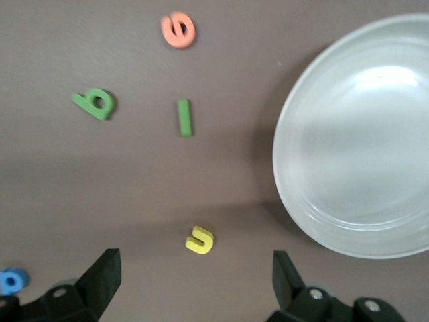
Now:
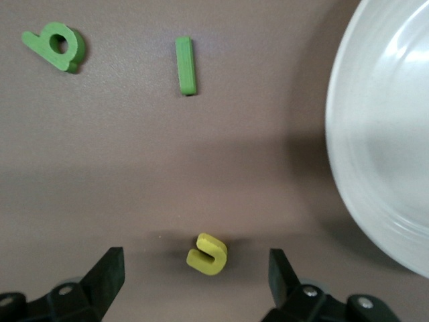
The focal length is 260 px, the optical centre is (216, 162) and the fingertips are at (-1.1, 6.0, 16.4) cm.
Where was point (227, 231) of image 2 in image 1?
[211, 218]
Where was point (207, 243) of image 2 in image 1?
[200, 233]
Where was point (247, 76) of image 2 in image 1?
[226, 124]
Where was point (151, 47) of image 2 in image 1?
[161, 106]
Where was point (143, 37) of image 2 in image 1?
[155, 99]
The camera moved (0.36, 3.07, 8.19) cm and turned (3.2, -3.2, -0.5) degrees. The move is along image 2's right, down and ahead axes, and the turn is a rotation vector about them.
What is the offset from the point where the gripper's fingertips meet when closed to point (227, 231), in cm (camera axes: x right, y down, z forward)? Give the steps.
Match in image 1: (211, 218)
Lens distortion: small, but there's too little parallax to triangulate reliably
Depth by eye ≈ 17.4 cm
Right of the camera = (x − centre x) × depth ÷ focal length = (227 − 216) × 17.4 ÷ 260 = 0.7 cm
Down from the camera = (y − centre y) × depth ÷ focal length = (231 − 162) × 17.4 ÷ 260 = 4.6 cm
From the fingertips = (right, down, depth) − fingertips = (0.7, 4.6, 17.4) − (-1.1, 6.0, 16.4) = (1.8, -1.4, 1.0) cm
Between the fingers? maybe
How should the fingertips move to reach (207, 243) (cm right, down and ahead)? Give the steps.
Match in image 1: (200, 233)
Lens distortion: small
Corrected for the turn = (200, 233) rotated by (-3.2, 3.2, 0.5) degrees = (214, 249)
Parallax in x = 214 − 207 = 7 px, too small to triangulate
Depth by eye ≈ 17.1 cm
Right of the camera = (x − centre x) × depth ÷ focal length = (207 − 216) × 17.1 ÷ 260 = -0.6 cm
Down from the camera = (y − centre y) × depth ÷ focal length = (243 − 162) × 17.1 ÷ 260 = 5.3 cm
From the fingertips = (right, down, depth) − fingertips = (-0.6, 5.3, 17.1) − (-1.1, 6.0, 16.4) = (0.5, -0.7, 0.7) cm
Between the fingers? maybe
